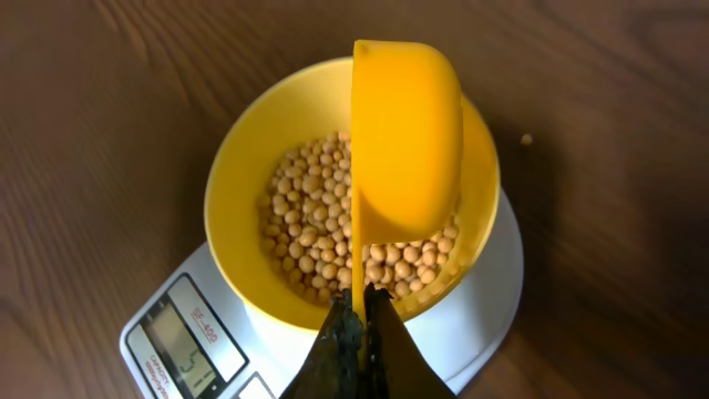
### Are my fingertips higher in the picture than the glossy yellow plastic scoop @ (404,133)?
No.

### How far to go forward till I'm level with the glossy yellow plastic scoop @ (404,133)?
Still 16 mm.

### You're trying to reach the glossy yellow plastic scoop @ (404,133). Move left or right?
The glossy yellow plastic scoop @ (404,133)? right.

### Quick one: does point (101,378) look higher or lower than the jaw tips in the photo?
Point (101,378) is lower in the photo.

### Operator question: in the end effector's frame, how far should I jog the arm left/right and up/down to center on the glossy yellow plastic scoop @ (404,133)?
The gripper should go 13 mm to the right and 49 mm up.

